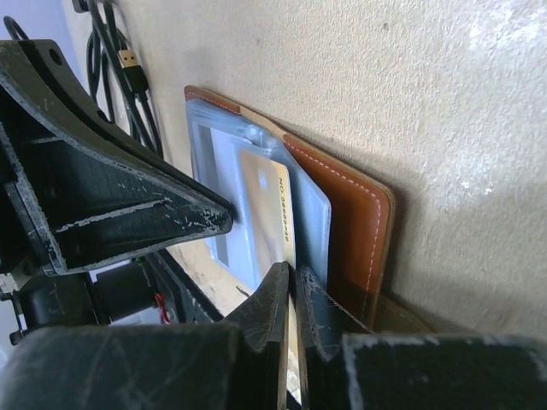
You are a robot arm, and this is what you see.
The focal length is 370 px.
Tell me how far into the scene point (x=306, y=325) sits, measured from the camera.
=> 0.083 m
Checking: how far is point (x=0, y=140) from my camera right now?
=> 0.151 m
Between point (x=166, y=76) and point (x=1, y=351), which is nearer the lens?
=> point (x=166, y=76)
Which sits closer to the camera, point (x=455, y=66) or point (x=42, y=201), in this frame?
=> point (x=455, y=66)
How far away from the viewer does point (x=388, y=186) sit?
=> 0.114 m
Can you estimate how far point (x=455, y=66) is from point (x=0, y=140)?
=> 0.164 m
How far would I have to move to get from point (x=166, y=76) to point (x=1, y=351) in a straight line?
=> 0.312 m
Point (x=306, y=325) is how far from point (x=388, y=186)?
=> 0.054 m
